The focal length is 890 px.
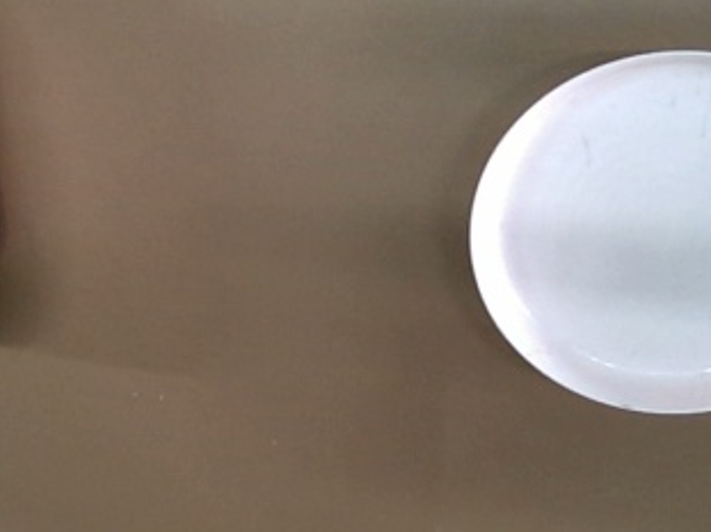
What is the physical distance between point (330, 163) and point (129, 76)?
0.422 feet

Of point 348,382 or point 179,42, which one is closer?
point 179,42

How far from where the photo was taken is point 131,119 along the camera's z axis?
0.514 meters

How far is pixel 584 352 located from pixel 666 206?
89 mm

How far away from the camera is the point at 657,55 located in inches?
16.18

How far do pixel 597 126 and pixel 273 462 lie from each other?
0.297m

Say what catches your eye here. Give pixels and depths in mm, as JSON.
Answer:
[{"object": "pink plate", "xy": [682, 231], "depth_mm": 446}]

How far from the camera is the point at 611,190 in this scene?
44.8 cm

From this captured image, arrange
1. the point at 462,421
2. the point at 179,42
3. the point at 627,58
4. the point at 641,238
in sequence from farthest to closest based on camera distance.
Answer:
1. the point at 462,421
2. the point at 179,42
3. the point at 641,238
4. the point at 627,58

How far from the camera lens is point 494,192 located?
459mm

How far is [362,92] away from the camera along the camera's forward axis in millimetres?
469

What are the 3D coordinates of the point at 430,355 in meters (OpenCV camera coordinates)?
(0.043, 0.052, 0.516)

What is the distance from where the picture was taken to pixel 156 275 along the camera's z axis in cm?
55.2

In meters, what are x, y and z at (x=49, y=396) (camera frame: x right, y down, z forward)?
(-0.220, 0.094, 0.618)

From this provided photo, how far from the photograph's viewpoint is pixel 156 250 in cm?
54.5

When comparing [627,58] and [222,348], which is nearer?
[627,58]

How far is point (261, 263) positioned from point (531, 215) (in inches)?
6.32

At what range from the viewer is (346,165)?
48.7 centimetres
